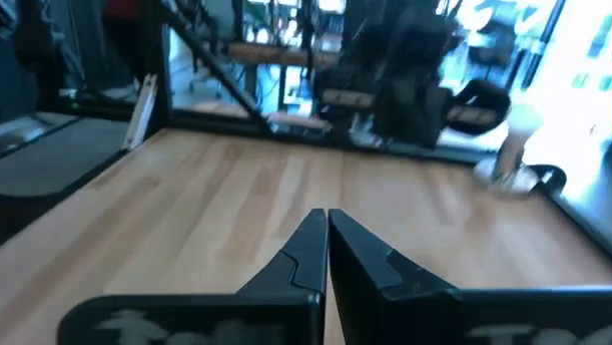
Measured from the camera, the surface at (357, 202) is 19.6 in away.
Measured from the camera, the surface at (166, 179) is 19.8 in away.
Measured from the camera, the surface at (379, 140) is 25.5 in away.
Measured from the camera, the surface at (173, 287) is 12.9 in away.
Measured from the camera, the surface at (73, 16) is 100.0 in away.
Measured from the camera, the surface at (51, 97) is 26.0 in away.
